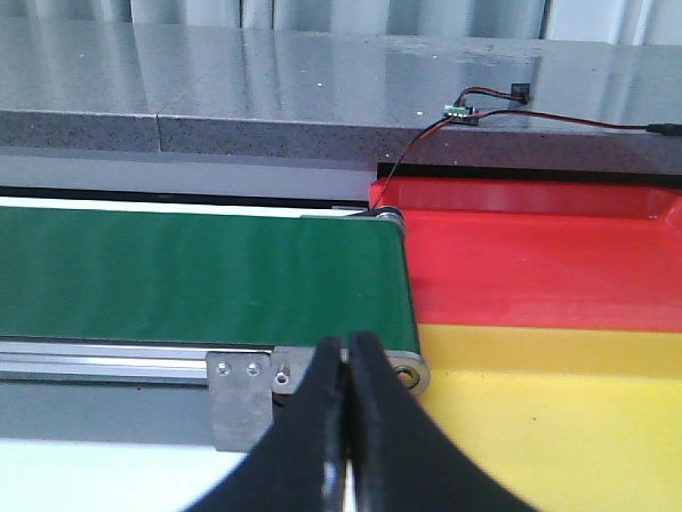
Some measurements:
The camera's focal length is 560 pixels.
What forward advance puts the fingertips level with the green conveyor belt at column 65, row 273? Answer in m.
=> 0.215 meters
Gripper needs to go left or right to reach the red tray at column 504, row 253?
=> Right
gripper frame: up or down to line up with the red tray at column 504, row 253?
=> Down
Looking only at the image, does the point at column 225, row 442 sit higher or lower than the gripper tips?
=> Lower
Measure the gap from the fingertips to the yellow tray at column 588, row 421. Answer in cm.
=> 27.8 centimeters
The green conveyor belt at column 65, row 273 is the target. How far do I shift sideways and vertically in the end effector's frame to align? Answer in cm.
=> Left 17.4 centimeters and down 7.8 centimeters
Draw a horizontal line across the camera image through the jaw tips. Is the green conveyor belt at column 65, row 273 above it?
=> Yes
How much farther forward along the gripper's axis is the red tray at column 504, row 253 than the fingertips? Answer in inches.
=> 15.2 inches
